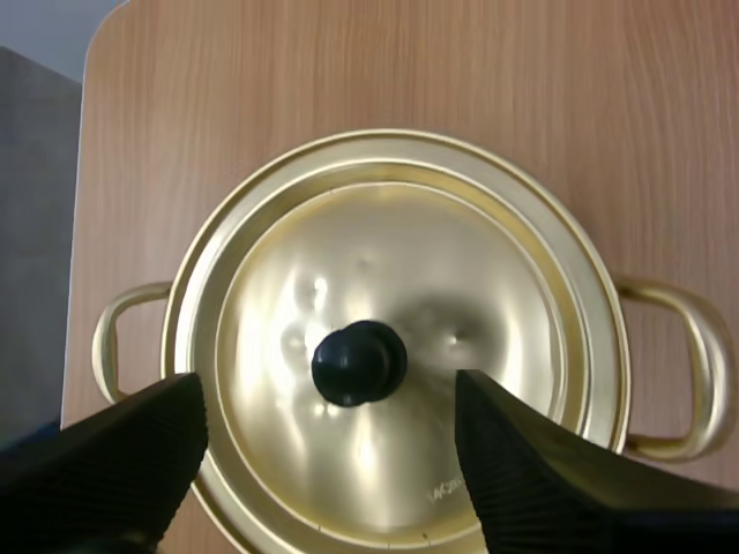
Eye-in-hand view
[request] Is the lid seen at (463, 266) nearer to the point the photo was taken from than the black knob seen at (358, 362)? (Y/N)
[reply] N.
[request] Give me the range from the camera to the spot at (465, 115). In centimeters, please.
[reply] 23.2 cm.
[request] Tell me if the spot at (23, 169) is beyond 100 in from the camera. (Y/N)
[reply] N.
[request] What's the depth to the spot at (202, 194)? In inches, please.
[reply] 10.8 in.
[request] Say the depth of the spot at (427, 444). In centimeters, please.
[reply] 15.3 cm.
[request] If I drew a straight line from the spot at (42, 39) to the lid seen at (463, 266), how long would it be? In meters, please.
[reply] 0.394 m.
